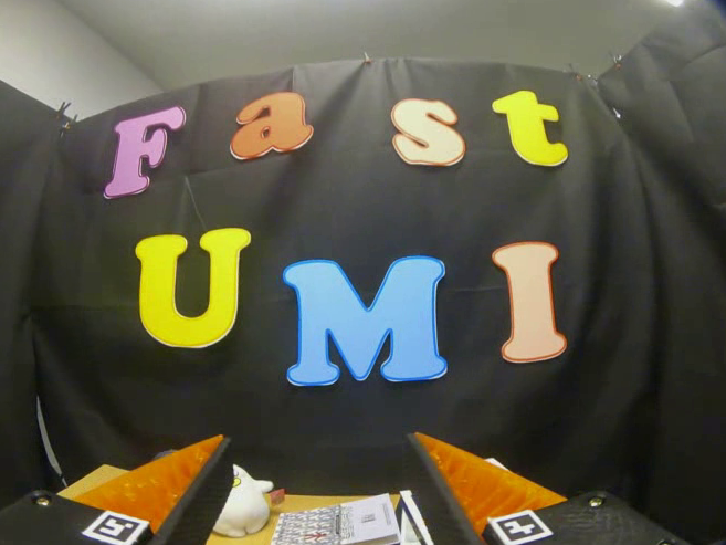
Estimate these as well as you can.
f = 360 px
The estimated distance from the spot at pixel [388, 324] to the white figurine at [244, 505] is fifty-one centimetres.
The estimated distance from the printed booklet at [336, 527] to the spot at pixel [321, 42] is two hundred eighty centimetres.
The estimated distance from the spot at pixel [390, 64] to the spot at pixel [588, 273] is eighty centimetres.
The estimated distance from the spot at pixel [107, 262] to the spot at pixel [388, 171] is seventy-eight centimetres.
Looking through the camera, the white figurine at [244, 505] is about fifty-two centimetres away.
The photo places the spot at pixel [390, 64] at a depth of eighty-five centimetres.
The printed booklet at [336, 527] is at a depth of forty-nine centimetres.
